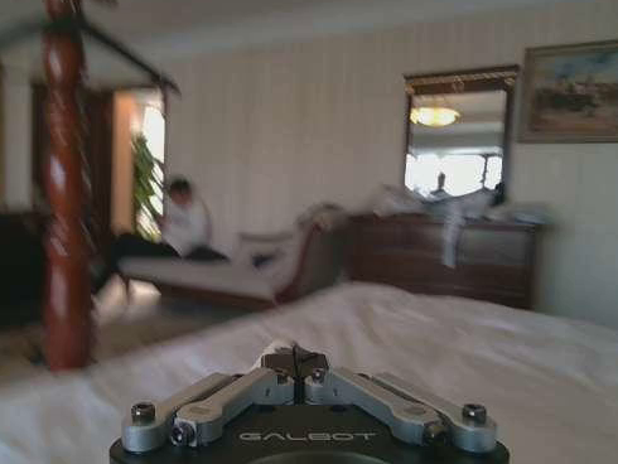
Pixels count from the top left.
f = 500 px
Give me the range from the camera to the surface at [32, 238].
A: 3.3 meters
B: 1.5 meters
A: 3.3 meters

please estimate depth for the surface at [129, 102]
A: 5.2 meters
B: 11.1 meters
A: 5.2 meters

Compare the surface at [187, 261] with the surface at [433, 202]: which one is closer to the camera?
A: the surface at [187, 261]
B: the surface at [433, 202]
B: the surface at [433, 202]

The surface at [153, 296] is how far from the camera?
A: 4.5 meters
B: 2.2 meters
A: 4.5 meters

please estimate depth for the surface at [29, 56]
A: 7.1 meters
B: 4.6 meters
B: 4.6 meters

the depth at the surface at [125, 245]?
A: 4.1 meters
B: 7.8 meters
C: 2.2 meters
A: 4.1 meters

